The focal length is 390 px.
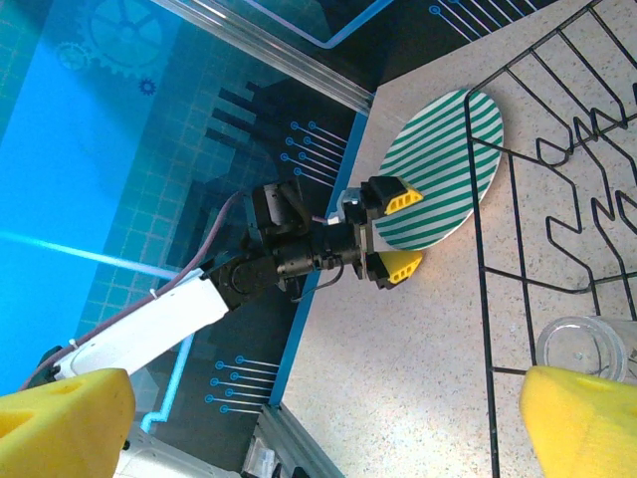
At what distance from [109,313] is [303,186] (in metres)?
0.46

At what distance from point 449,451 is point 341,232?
282 mm

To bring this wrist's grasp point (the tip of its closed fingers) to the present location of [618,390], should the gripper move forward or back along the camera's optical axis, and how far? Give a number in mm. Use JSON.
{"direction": "back", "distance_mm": 18}

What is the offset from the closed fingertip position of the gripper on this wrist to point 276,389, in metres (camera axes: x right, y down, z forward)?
(-0.099, 0.294, 0.777)

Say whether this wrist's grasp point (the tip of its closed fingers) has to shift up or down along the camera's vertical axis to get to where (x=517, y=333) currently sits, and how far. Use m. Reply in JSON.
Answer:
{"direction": "down", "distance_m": 0.061}

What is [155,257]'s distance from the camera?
75.0cm

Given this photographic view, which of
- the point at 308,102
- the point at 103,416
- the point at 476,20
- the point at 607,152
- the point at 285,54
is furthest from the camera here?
the point at 308,102

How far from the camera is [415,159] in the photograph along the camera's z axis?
2.117 feet

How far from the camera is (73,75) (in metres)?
0.67

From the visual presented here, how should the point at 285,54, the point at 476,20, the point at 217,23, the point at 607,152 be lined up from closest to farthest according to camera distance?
the point at 607,152
the point at 476,20
the point at 217,23
the point at 285,54

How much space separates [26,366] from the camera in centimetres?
66.1

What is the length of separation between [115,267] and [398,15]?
658 millimetres

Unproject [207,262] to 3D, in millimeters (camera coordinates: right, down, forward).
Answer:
(-139, 24, 481)

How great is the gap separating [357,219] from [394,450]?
0.31 metres

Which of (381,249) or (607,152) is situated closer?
(607,152)

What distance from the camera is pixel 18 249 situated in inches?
25.54

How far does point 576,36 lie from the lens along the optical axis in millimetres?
454

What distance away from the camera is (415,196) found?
0.48m

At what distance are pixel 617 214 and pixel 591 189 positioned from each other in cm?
3.9

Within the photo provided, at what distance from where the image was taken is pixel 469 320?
46.8cm

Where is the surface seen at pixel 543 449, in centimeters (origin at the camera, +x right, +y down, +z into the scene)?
(5.0, 4.6, 8.5)

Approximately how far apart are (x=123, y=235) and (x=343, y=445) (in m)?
0.53

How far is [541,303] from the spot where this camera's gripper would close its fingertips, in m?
0.38

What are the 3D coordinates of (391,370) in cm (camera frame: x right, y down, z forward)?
(10.2, 18.3, 55.5)

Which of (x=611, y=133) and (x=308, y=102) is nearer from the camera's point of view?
(x=611, y=133)

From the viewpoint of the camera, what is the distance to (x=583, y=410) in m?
0.07

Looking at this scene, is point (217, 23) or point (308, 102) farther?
point (308, 102)
